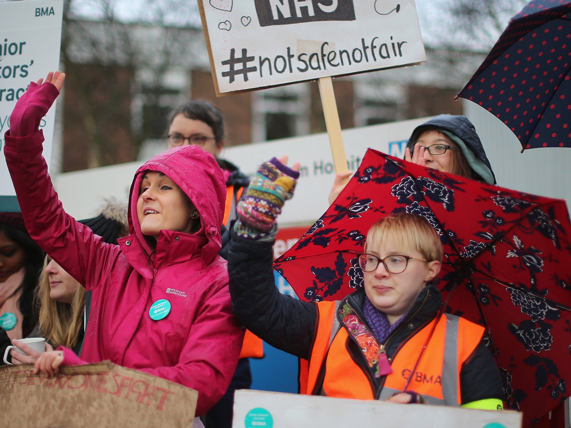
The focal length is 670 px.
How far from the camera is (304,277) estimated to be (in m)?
2.60

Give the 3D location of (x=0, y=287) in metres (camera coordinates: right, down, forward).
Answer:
(-1.58, 0.41, 3.72)

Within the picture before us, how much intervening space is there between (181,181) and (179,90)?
1402cm

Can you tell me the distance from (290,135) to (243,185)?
57.1ft

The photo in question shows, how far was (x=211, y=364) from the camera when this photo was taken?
2.26 meters

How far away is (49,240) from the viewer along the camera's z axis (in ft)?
8.29

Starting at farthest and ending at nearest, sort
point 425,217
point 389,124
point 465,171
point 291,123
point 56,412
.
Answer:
point 291,123, point 389,124, point 465,171, point 425,217, point 56,412

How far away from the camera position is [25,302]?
3673 mm

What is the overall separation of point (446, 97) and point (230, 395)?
11.3 metres

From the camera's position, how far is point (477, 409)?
1.84 m

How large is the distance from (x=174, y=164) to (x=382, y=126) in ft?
9.76

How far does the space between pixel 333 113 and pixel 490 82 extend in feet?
2.43

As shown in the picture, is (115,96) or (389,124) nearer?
(389,124)

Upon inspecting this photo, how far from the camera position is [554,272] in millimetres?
2203

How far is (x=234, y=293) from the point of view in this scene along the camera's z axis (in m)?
2.20

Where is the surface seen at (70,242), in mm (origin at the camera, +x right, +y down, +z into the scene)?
(-833, 111, 2592)

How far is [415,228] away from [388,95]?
1389 centimetres

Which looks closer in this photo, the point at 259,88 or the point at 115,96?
the point at 259,88

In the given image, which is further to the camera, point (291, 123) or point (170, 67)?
point (291, 123)

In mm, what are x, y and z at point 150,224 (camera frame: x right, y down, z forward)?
(-515, 40, 2557)

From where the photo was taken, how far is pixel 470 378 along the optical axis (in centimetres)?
209

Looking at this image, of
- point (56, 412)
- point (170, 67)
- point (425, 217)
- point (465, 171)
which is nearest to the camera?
point (56, 412)

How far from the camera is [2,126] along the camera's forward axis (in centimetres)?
330
